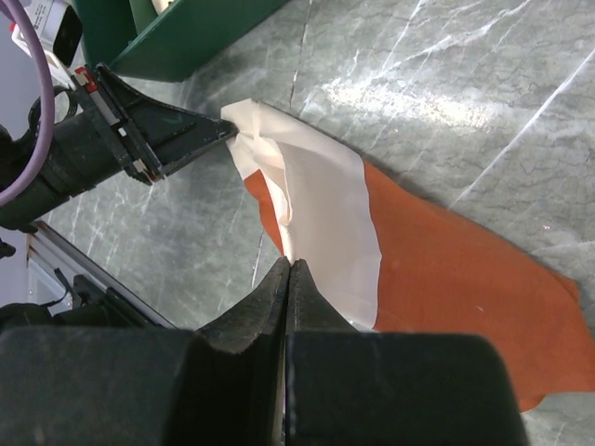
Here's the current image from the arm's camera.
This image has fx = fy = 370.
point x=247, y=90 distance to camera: 34.2 cm
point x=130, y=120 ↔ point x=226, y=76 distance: 10.6 cm
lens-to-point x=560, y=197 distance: 21.4 cm
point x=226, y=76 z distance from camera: 35.6 cm
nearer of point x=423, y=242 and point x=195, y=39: point x=423, y=242
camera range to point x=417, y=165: 26.0 cm
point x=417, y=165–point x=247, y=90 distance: 17.8 cm
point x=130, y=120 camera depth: 29.6 cm
